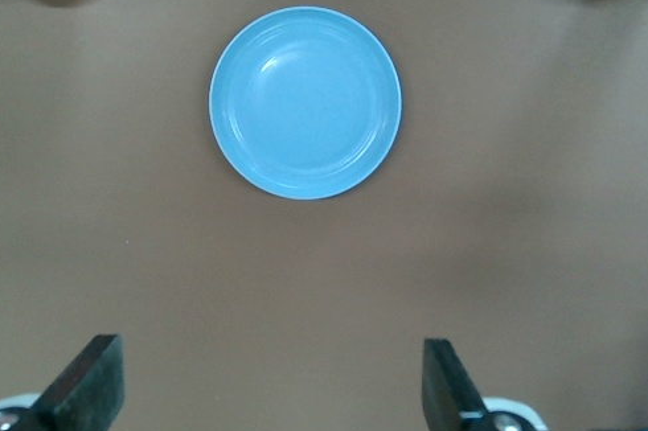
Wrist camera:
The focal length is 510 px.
### is the dusty blue plate at <306, 102> thinner than 40 cm across
Yes.

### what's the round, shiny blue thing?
a plate

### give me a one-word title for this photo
plate

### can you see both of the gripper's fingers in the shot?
yes, there's one at the bottom left and one at the bottom right.

